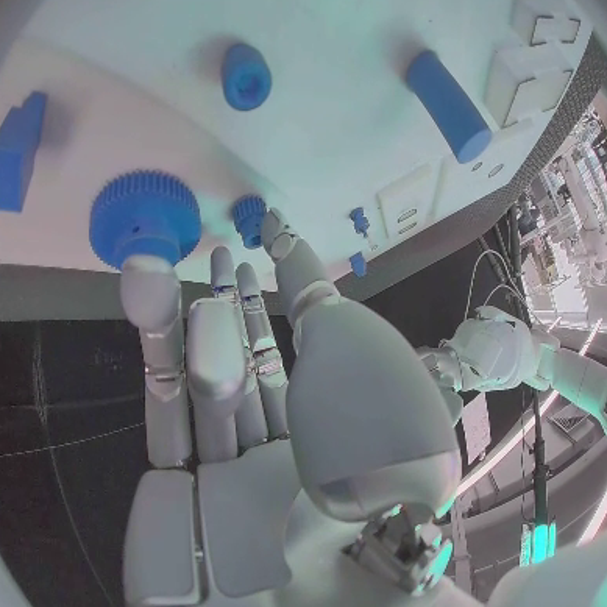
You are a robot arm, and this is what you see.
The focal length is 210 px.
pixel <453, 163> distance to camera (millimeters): 144
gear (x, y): <145, 219>
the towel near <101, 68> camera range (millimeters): Not in frame
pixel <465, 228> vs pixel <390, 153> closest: pixel <390, 153>
